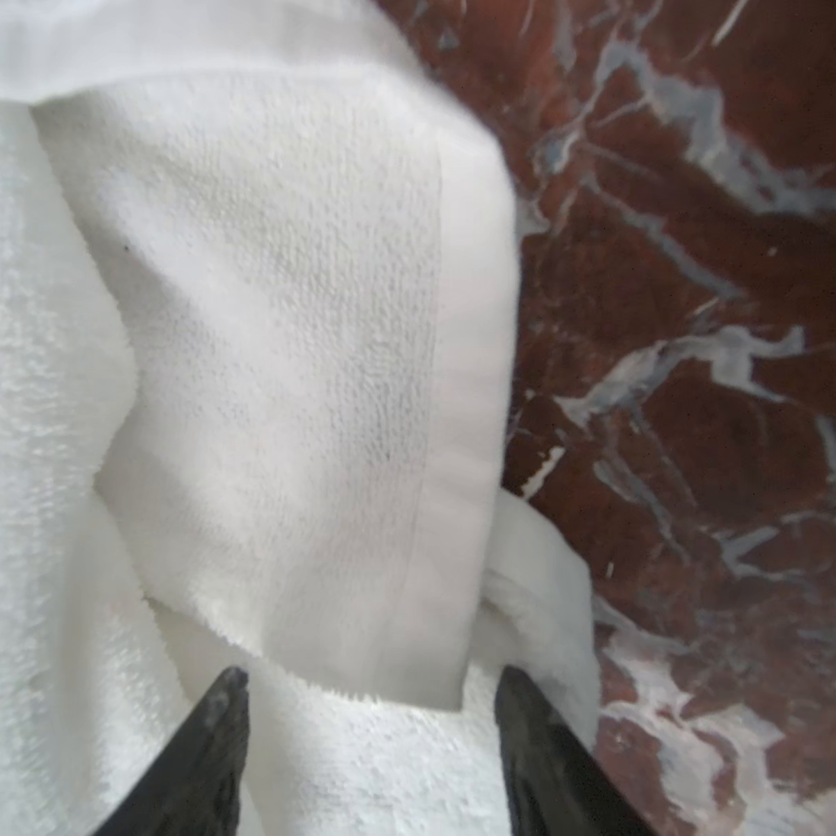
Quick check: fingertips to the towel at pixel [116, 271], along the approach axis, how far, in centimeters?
4.1 cm

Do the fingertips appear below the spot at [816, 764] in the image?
no

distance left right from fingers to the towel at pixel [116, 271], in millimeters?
52 mm to the left

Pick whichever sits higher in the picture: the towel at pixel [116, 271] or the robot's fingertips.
the towel at pixel [116, 271]

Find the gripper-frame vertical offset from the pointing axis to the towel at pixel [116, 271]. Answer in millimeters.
69 mm up

